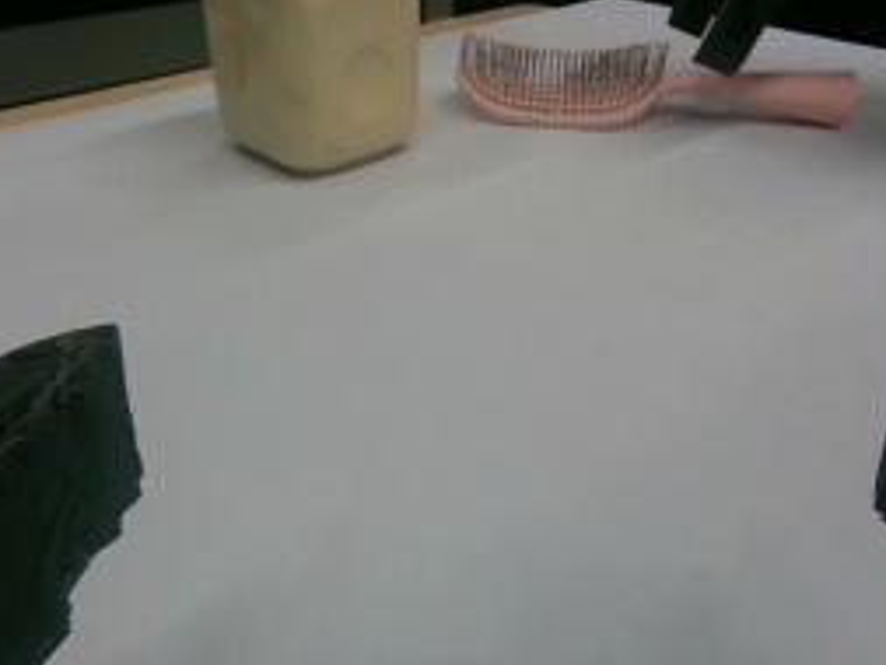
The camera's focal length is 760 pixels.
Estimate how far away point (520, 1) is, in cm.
155.7
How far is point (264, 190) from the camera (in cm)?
35.4
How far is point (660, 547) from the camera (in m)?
0.186
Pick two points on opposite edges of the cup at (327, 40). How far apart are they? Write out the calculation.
Real size ≈ 9.9 cm
Endpoints: (208, 40), (418, 40)
Size in the image = 418 − 208 = 210 px
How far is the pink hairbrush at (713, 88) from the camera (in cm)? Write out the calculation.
Real size ≈ 22.1 cm
Endpoints: (459, 79), (855, 94)
Size in the image = √((855 − 459)² + (94 − 79)²) = 396 px
Distance = focal length × real size ÷ size in the image = 760 × 22.1 ÷ 396 = 42.4 cm
